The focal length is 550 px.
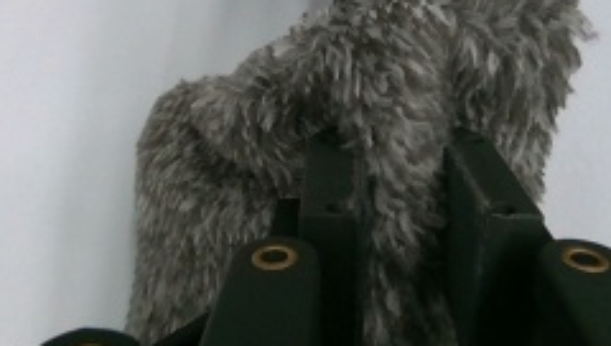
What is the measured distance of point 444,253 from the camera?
0.092 metres

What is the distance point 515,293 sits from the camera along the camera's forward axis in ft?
0.254

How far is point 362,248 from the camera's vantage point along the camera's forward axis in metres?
0.085

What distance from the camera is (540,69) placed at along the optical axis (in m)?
0.096

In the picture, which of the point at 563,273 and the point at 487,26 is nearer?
the point at 563,273

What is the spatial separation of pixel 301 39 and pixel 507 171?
0.045m

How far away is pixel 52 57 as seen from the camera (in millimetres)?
199

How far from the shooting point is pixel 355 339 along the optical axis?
8.2 cm

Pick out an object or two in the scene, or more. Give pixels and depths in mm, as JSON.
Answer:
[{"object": "fuzzy grey cover", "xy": [367, 118], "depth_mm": 93}]

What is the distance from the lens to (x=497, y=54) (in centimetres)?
9.5

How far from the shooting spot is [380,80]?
0.093m

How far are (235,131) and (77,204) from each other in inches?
4.00

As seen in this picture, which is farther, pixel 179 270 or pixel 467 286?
pixel 179 270

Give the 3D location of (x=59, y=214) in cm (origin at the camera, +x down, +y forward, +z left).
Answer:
(1.3, 19.0, 8.0)

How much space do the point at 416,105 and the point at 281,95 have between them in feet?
0.086

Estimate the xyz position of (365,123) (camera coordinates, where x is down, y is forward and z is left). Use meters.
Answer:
(-0.008, 0.093, -0.010)

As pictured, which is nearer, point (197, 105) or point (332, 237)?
point (332, 237)
